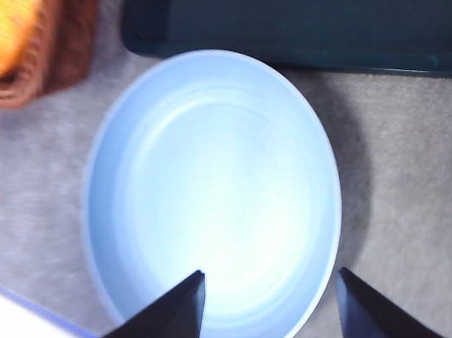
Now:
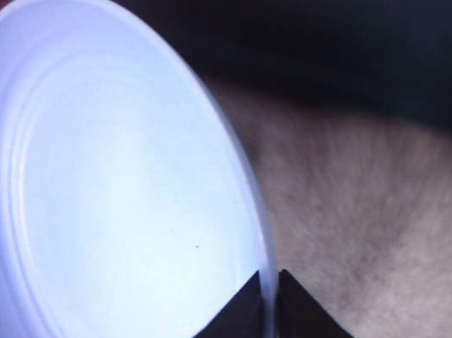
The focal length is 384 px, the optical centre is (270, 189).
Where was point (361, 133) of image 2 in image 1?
[354, 84]
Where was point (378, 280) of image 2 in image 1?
[380, 198]
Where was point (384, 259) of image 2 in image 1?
[384, 179]
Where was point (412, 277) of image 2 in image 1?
[407, 190]
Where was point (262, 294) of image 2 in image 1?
on the gripper
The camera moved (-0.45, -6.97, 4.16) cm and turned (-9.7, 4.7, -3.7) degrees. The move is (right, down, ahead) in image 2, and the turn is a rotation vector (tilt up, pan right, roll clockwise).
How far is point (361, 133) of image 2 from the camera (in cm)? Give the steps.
Match in image 1: (354, 84)
Lens distortion: small
Corrected for the turn = (354, 84) rotated by (9.7, -4.7, 3.7) degrees = (335, 17)
Parallax in y = 17 - 133 = -116 px
Pixels from centre = 17 - 189 = -172 px
Depth = (focal length * move down - pixels from centre * move ahead) / parallax = (384 * (-6.97) - (-172) * 4.16) / (-116) = (-2676.48 - (-715.52)) / (-116) = -1960.96 / (-116) = 16.9 cm
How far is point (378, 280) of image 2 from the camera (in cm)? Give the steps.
Match in image 1: (380, 198)
Lens distortion: small
Corrected for the turn = (380, 198) rotated by (9.7, -4.7, 3.7) degrees = (349, 139)
Parallax in y = 139 - 280 = -141 px
Pixels from centre = 139 - 189 = -50 px
Depth = (focal length * move down - pixels from centre * move ahead) / parallax = (384 * (-6.97) - (-50) * 4.16) / (-141) = (-2676.48 - (-208)) / (-141) = -2468.48 / (-141) = 17.5 cm
